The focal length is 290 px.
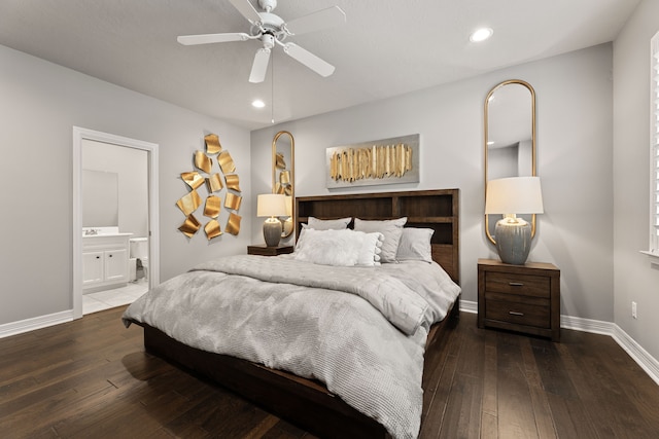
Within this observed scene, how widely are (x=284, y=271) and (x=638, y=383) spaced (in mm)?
2407

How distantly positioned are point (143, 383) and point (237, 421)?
794mm

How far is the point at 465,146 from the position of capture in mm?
3309

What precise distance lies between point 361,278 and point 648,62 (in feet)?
8.35

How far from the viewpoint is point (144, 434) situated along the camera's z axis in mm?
1444

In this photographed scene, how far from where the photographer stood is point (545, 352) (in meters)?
2.30

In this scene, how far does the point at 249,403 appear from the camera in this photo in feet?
5.57

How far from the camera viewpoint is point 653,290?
2.01m

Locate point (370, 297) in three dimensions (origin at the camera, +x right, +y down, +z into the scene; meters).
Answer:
(0.23, 0.45, 1.66)

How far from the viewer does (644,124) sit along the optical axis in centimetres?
212

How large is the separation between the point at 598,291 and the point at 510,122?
182cm

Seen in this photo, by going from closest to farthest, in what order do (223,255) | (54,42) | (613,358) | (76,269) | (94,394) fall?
(94,394)
(613,358)
(54,42)
(76,269)
(223,255)

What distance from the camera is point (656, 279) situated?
6.45 ft

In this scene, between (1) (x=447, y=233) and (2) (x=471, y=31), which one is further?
(1) (x=447, y=233)

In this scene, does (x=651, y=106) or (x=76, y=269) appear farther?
(x=76, y=269)

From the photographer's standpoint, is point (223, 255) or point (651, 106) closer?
point (651, 106)

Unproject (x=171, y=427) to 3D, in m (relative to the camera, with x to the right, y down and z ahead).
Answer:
(-0.81, 1.07, 1.49)

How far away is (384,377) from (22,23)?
12.1ft

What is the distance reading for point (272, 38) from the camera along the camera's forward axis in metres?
2.14

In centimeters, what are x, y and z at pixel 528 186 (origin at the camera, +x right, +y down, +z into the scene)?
(178, -29, 260)

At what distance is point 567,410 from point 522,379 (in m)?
0.31

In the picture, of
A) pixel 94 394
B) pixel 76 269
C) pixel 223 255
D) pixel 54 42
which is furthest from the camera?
pixel 223 255

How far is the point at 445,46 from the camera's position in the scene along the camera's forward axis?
2664mm
